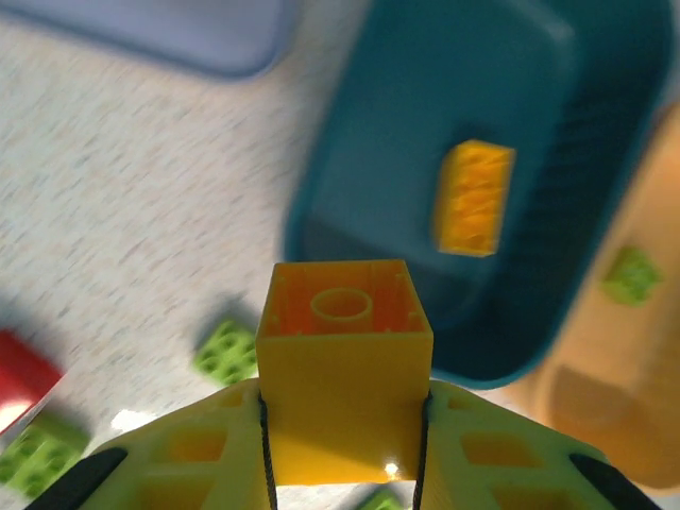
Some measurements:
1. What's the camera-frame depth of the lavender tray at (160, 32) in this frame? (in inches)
I'd say 8.3 inches.
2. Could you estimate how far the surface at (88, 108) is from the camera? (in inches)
I'd say 8.3 inches.
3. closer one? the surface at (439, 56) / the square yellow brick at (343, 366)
The nearer one is the square yellow brick at (343, 366).
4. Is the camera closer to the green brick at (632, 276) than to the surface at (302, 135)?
No.
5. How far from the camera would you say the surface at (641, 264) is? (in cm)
It's 28.8 centimeters away.
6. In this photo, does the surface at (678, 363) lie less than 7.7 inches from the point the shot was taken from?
No.
